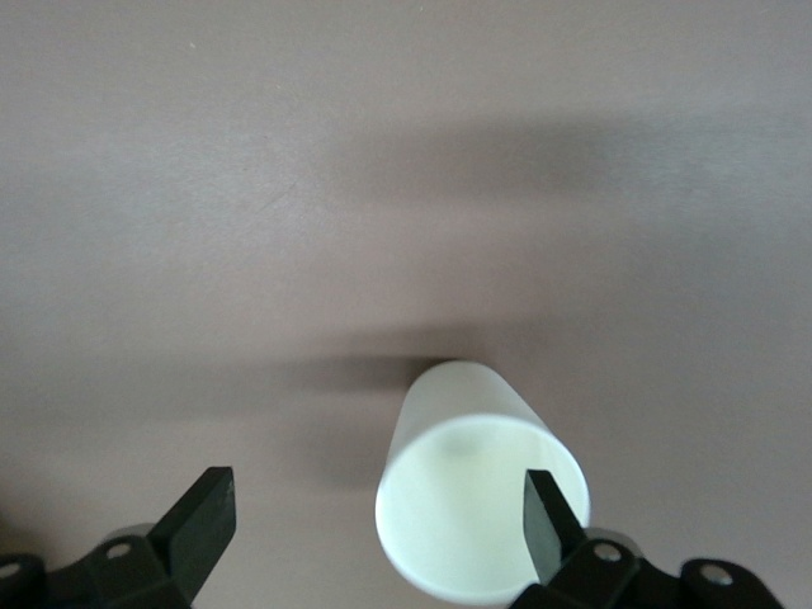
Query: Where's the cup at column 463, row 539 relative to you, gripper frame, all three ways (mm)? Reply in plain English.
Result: Reaching the cup at column 463, row 539 means the fingers travel 31 millimeters to the right, 29 millimeters down and 22 millimeters forward.
